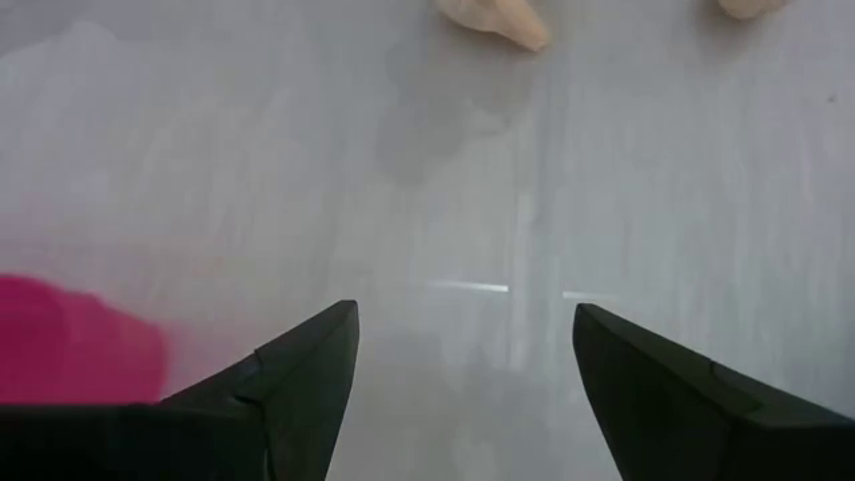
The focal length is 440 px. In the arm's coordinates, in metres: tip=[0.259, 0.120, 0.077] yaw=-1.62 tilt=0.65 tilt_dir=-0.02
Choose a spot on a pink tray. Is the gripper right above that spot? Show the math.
Pink tray: pixel (67, 333)
Where the gripper would land: (459, 340)
Offset right in the picture ≈ -0.124 m
Offset up in the picture ≈ -0.003 m
Picture right, in the arm's axes = (cos(yaw), sin(yaw)) = (cos(-1.62), sin(-1.62)) = (-0.049, -0.999)
Picture up, in the arm's axes = (-sin(yaw), cos(yaw)) = (0.999, -0.049)
Move = offset right * picture right + offset up * picture up = -0.124 * (-0.049, -0.999) + (-0.003) * (0.999, -0.049) = (0.003, 0.124) m
Target = tip + move = (0.259, 0.120) + (0.003, 0.124) = (0.262, 0.244) m
Length of the move = sqrt(0.003^2 + 0.124^2) = 0.124 m
Lined up (within 0.02 m)? 0.124 >= 0.02, so no
